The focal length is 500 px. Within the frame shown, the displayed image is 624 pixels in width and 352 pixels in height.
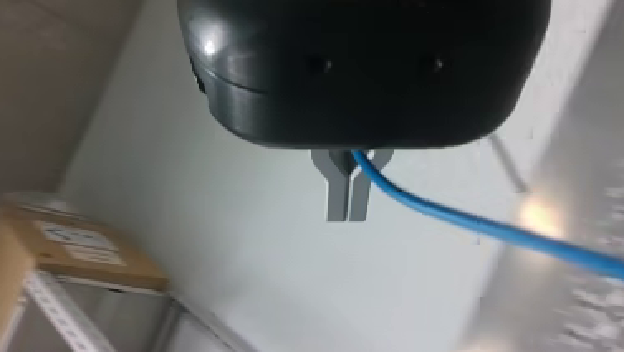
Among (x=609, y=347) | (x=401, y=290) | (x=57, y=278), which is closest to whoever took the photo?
(x=609, y=347)

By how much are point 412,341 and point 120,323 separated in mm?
821

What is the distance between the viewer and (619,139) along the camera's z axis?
1.036 ft

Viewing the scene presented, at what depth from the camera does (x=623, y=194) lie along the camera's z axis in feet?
1.00

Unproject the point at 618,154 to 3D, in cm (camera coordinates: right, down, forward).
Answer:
(18.9, -1.3, 31.4)

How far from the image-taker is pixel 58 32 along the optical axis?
2062mm

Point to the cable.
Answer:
(480,223)

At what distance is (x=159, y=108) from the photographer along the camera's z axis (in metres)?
1.89

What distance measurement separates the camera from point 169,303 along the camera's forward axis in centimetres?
148.1

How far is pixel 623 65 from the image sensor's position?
0.33 metres

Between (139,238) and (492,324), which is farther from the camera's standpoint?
(139,238)

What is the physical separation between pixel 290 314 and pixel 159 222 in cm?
65.6

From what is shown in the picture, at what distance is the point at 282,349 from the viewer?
48.22 inches

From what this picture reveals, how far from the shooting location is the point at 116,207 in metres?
1.86

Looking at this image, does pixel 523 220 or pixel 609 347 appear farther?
pixel 523 220

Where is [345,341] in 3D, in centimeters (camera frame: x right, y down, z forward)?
(7.5, 37.7, 113.3)

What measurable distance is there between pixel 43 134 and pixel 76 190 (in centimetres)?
28.9

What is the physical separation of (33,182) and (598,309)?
7.565 ft
